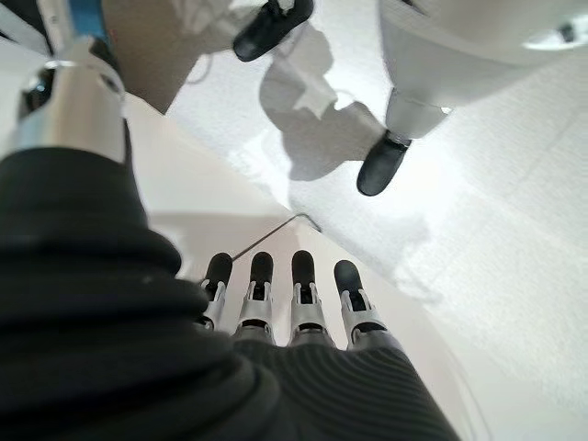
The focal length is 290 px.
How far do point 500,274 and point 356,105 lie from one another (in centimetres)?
42.0

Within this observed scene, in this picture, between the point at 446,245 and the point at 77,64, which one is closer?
the point at 77,64

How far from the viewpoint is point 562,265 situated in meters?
0.54

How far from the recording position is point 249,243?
0.895 ft

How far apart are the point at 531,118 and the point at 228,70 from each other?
595 mm

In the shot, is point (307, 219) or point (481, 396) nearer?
point (481, 396)

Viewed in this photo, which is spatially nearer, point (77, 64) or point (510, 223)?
point (77, 64)

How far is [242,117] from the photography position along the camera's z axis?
640 millimetres

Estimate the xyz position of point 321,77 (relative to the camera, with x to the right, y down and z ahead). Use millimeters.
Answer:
(97, -265, 608)

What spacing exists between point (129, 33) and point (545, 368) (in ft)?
3.55

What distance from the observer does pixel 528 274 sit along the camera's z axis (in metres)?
0.55

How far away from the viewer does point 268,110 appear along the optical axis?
0.63 m

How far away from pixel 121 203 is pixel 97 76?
0.04 meters

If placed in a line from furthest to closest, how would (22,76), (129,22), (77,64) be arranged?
1. (129,22)
2. (22,76)
3. (77,64)

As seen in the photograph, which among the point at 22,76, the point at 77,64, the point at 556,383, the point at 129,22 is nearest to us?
the point at 77,64

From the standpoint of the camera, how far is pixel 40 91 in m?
0.07

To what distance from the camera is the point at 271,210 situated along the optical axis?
440mm

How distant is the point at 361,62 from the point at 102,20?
1.503 ft

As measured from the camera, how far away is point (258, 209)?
0.40 metres

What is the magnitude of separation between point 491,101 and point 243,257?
576 millimetres

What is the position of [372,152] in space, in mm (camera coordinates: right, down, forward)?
(192, -103, 569)

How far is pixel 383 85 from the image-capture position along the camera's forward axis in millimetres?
584

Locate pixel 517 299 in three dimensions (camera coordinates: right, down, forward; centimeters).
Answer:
(44.9, 17.7, 55.0)
